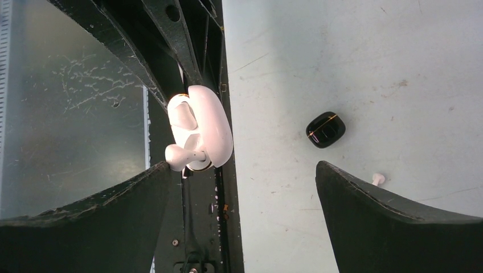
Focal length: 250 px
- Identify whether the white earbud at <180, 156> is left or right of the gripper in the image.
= left
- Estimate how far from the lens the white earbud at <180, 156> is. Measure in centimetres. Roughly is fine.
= 15
